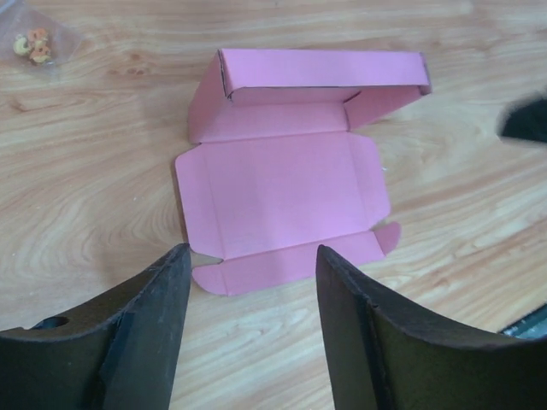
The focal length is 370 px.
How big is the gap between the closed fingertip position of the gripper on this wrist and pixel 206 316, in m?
0.10

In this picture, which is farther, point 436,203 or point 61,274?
point 436,203

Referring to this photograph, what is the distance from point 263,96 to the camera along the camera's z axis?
0.21m

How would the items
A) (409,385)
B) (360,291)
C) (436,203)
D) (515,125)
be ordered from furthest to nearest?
(436,203)
(515,125)
(360,291)
(409,385)

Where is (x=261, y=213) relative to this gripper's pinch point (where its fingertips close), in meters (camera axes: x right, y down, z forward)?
(0.000, -0.013, 0.106)

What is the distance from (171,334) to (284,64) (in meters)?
0.13

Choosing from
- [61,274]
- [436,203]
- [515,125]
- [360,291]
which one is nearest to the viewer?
[360,291]

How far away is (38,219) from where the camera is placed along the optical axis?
203 millimetres

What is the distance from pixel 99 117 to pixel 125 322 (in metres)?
0.19

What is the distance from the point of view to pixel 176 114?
24.6cm

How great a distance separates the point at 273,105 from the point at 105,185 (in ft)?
0.40

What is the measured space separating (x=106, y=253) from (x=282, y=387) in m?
0.14

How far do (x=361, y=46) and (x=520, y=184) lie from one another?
20.4 centimetres

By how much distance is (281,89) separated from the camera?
188 mm

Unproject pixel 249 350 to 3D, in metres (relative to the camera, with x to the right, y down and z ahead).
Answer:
(-0.016, 0.094, 0.236)

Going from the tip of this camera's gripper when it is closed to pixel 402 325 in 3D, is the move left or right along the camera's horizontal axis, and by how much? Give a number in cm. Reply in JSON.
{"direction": "right", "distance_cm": 3.5}

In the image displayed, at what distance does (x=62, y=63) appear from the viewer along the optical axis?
8.77 inches

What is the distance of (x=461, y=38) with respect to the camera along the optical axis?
36.9 cm

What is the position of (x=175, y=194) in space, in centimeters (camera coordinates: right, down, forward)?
(-6.3, -0.7, 23.6)

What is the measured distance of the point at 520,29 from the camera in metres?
0.41

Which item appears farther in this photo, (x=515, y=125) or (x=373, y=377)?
(x=515, y=125)

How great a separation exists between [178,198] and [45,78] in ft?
0.35

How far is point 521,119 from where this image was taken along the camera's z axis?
0.14 meters

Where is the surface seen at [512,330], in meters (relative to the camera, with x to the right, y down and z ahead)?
(0.205, 0.108, 0.323)

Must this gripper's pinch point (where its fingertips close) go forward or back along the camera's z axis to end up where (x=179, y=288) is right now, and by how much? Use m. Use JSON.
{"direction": "back", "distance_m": 0.026}

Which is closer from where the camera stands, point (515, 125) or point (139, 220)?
point (515, 125)

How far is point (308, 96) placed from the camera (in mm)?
239
